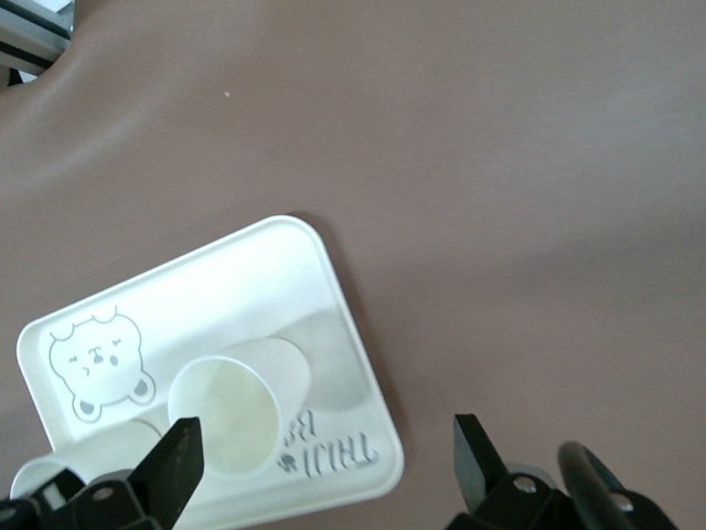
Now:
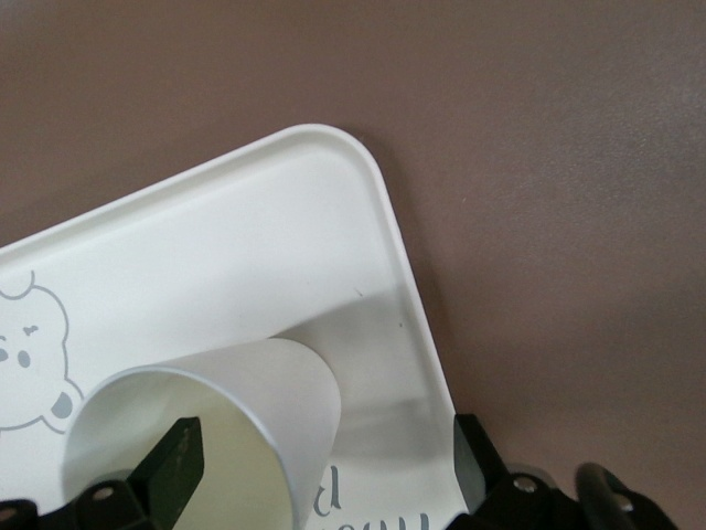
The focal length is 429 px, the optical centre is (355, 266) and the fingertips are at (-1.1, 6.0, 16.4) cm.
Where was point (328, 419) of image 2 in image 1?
[301, 382]
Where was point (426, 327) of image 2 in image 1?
[354, 330]
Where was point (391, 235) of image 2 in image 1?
[330, 278]
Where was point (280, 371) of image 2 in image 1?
[271, 355]
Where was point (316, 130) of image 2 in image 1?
[282, 219]
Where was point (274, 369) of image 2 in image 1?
[267, 354]
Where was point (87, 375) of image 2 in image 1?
[156, 368]
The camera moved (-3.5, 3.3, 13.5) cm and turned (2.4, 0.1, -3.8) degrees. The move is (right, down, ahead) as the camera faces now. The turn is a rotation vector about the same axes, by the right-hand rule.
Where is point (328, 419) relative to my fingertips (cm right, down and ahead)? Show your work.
Match in image 1: (301, 382)
Lens distortion: small
With the camera's turn undone = (301, 382) rotated by (-2.4, -0.1, 3.8) degrees = (291, 398)
Disparity in x = 291 − 328 = -37 px
Pixels from centre = 291 − 355 = -64 px
Depth = (focal length × move right − pixels from centre × move ahead) / disparity = (429 × (-3.5) − (-64) × 13.5) / (-37) = (-1501.5 − (-864)) / (-37) = -637.5 / (-37) = 17.2 cm
Right of the camera = (x − centre x) × depth / focal length = (328 − 355) × 17.2 / 429 = -1.1 cm
Down from the camera = (y − centre y) × depth / focal length = (419 − 266) × 17.2 / 429 = 6.1 cm
Offset = (right, down, depth) − fingertips = (-1.1, 6.1, 17.2) − (-1.1, 6.0, 16.4) = (0.0, 0.1, 0.8) cm
Between the fingers? maybe
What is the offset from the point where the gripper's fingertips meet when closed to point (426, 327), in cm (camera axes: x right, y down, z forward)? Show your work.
Match in image 1: (354, 330)
Lens distortion: small
With the camera's turn undone = (354, 330) rotated by (-2.4, -0.1, 3.8) degrees = (348, 348)
Disparity in x = 348 − 426 = -78 px
Pixels from centre = 348 − 355 = -7 px
Depth = (focal length × move right − pixels from centre × move ahead) / disparity = (429 × (-3.5) − (-7) × 13.5) / (-78) = (-1501.5 − (-94.5)) / (-78) = -1407 / (-78) = 18.0 cm
Right of the camera = (x − centre x) × depth / focal length = (426 − 355) × 18.0 / 429 = 3.0 cm
Down from the camera = (y − centre y) × depth / focal length = (327 − 266) × 18.0 / 429 = 2.6 cm
Offset = (right, down, depth) − fingertips = (3.0, 2.6, 18.0) − (-1.1, 6.0, 16.4) = (4.1, -3.4, 1.6) cm
Between the fingers? no
